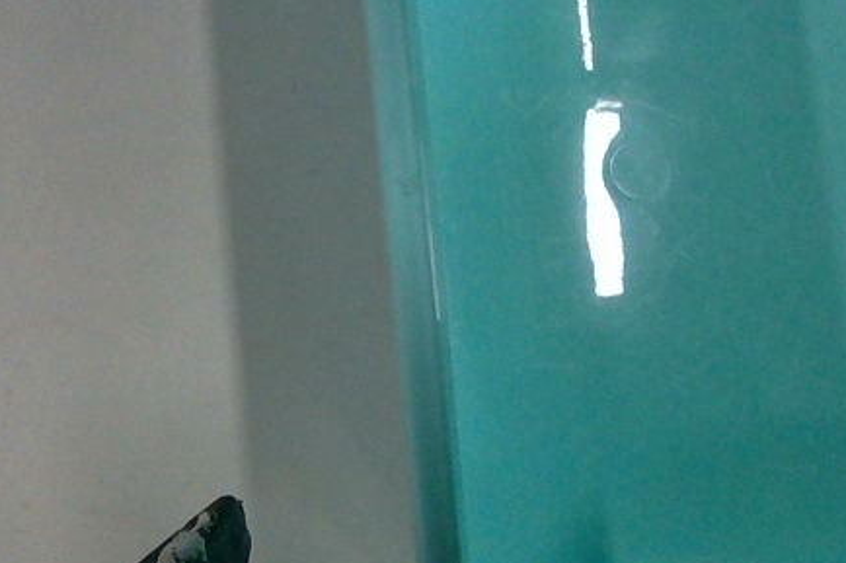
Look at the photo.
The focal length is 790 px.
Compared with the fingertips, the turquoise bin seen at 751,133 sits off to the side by 5.0 cm right.
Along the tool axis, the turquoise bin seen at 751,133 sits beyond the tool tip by 10.8 cm.
